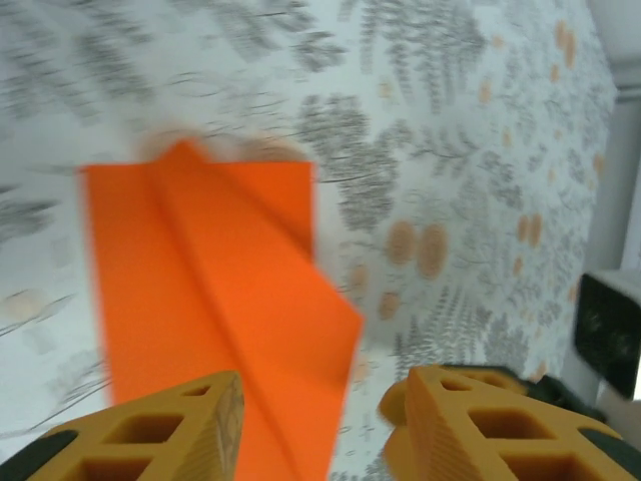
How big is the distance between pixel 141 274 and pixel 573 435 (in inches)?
5.01

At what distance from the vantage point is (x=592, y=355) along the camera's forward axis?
6.52 inches

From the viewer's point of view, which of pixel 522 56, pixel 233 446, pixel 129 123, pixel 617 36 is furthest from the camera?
pixel 617 36

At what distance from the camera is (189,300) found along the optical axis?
149 millimetres

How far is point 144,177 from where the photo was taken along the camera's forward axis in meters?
0.13

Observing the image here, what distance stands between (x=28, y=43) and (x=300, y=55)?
0.331 feet

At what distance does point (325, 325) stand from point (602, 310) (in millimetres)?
114

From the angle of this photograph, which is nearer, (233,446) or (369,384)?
(233,446)

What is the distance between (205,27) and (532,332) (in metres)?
0.48

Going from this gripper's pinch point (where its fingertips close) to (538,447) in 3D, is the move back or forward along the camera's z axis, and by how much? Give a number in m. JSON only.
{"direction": "back", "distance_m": 0.035}

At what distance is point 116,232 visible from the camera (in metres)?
0.13

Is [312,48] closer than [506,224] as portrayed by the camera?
Yes

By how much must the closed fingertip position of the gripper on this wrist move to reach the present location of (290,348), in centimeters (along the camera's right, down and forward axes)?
(-1.3, 1.1, 7.3)

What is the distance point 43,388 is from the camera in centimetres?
12.0

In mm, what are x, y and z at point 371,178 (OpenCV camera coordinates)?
(30, -34, 217)

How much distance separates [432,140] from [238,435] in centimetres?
21.9

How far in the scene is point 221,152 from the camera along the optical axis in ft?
0.50

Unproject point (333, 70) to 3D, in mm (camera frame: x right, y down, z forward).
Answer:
(8, -81, 187)

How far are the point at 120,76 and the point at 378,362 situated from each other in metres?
0.20

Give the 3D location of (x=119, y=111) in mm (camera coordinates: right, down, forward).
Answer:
(-63, -41, 125)

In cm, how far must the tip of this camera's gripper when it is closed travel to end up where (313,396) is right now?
9.3

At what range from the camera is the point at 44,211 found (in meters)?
0.12

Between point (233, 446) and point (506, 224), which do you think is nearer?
point (233, 446)

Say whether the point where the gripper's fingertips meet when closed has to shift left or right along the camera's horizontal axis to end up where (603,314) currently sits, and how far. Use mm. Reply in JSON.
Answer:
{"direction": "right", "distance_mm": 115}

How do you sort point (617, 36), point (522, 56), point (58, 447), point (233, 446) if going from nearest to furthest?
point (58, 447)
point (233, 446)
point (522, 56)
point (617, 36)

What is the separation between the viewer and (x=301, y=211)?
182mm

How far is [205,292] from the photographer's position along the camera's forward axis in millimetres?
151
